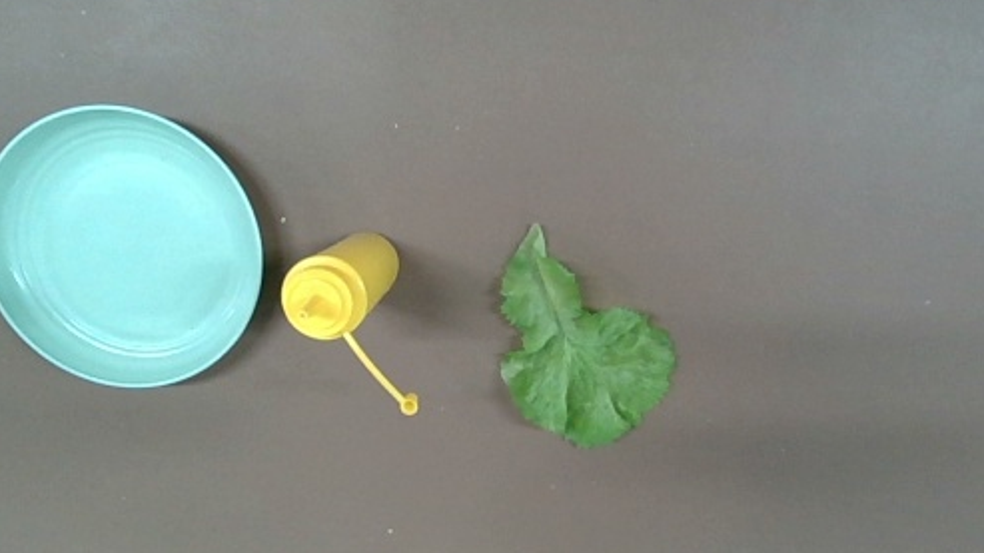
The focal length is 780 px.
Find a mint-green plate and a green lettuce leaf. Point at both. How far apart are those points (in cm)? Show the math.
Mint-green plate: at (120, 256), depth ≈ 55.6 cm
Green lettuce leaf: at (585, 372), depth ≈ 57.2 cm
Gap in the image plane ≈ 34.8 cm
Depth gap = 57.2 - 55.6 = 1.6 cm
Total distance = √(gap in the image plane² + depth gap²) = √(34.8² + 1.6²) = 34.8 cm
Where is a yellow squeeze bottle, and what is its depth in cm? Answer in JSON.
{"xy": [334, 286], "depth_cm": 41.2}
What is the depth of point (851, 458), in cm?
59.9
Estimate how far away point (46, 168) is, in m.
0.54
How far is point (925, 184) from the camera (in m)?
0.55
